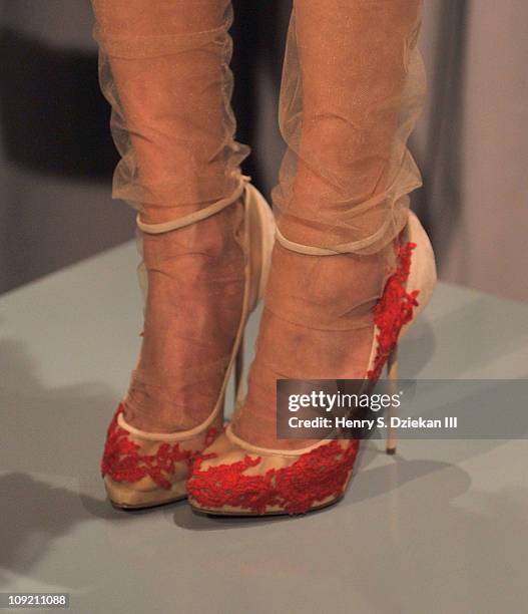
<question>Need to know the nearer one: the spot at pixel (524, 13) or the ankle strap seen at (328, 250). Tell me briefly.</question>
<answer>The ankle strap seen at (328, 250), it seems.</answer>
<question>What's the z-distance of the nude high heel shoe seen at (173, 453) from the camera? Tell me briefly.</question>
<answer>44.0 in, roughly.</answer>
<question>What's the range from the camera to the spot at pixel (372, 490)? Tell me briefly.</question>
<answer>Depth: 45.2 in.</answer>
<question>What's the z-distance of the spot at pixel (405, 295) from the camera? Tell me briefly.</question>
<answer>That's 44.3 in.</answer>
<question>What's the distance from my viewpoint to the spot at pixel (197, 254)? Tell me briefly.</question>
<answer>I'd say 44.3 in.</answer>
